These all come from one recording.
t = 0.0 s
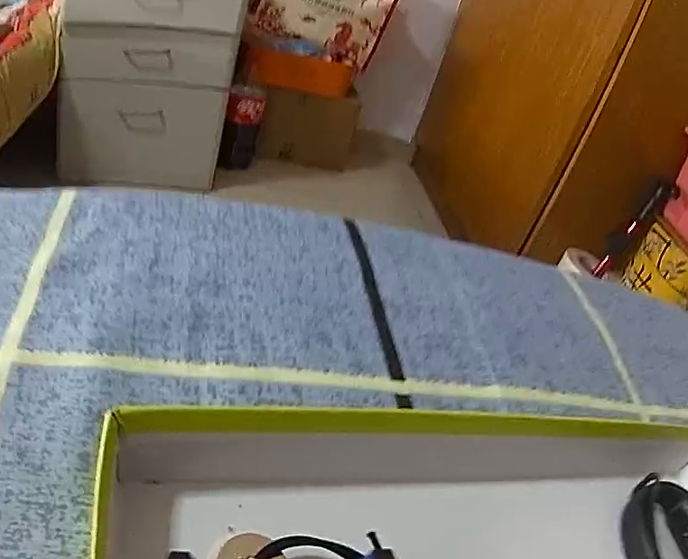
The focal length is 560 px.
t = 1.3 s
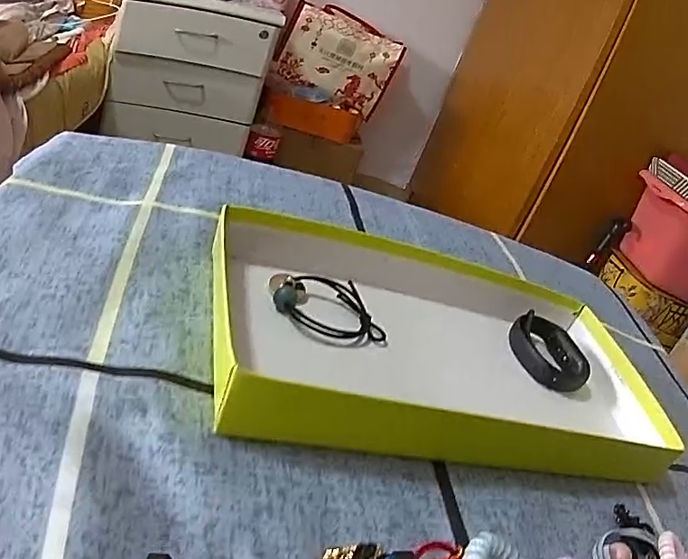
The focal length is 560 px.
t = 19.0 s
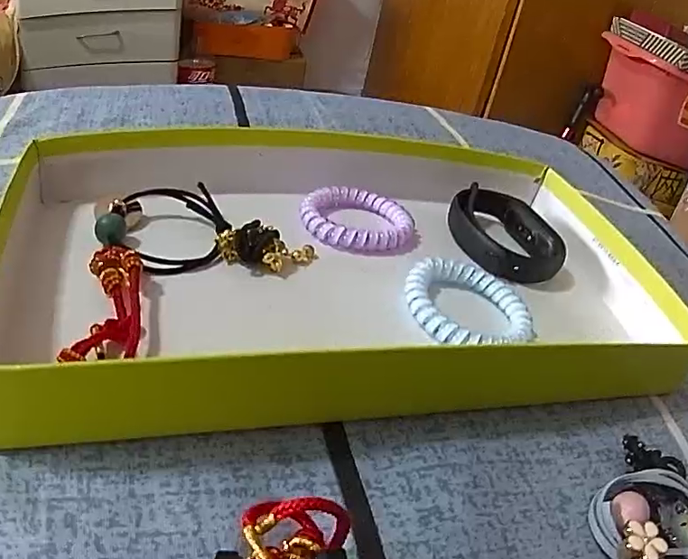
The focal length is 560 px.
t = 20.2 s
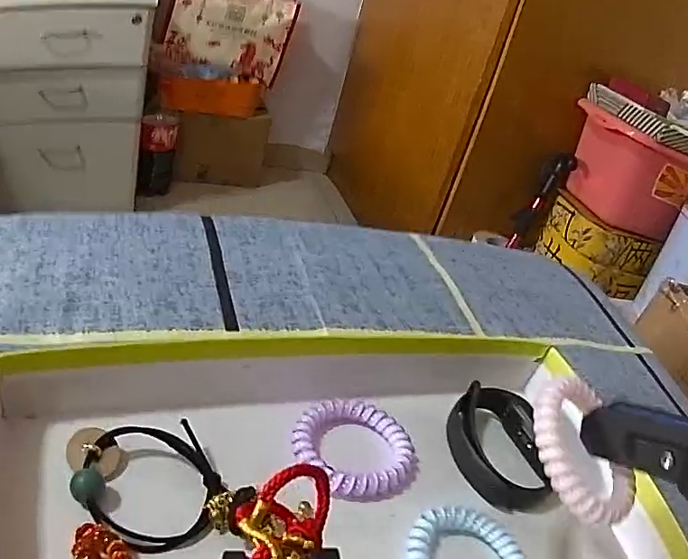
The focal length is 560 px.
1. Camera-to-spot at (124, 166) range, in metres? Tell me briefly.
Roughly 1.259 metres from the viewpoint.
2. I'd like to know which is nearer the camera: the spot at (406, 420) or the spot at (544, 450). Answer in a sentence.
The spot at (544, 450) is nearer.
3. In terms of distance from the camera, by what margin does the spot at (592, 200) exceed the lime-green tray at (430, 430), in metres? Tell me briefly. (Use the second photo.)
By about 0.967 metres.
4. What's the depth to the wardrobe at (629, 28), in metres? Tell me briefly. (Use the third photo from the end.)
Approximately 0.985 metres.
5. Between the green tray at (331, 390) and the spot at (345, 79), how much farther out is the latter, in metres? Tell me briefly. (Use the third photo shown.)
1.682 metres farther.
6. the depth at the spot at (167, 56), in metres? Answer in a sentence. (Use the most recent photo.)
That's 1.404 metres.
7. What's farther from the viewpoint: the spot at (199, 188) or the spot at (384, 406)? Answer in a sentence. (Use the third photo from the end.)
The spot at (199, 188), it's more distant.
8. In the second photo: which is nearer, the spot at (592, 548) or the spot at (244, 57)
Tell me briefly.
The spot at (592, 548).
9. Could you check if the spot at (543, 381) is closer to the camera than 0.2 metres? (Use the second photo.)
No.
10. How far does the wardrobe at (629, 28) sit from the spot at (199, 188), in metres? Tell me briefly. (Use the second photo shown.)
Roughly 1.044 metres in a straight line.
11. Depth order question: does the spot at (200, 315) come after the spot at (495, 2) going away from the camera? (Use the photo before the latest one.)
No.
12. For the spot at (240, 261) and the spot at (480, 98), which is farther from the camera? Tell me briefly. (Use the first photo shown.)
The spot at (480, 98), by depth.
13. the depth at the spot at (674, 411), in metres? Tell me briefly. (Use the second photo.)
About 0.394 metres.
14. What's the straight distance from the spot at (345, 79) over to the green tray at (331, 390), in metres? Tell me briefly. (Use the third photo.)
Somewhere around 1.832 metres.
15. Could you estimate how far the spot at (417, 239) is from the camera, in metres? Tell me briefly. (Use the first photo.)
0.326 metres.
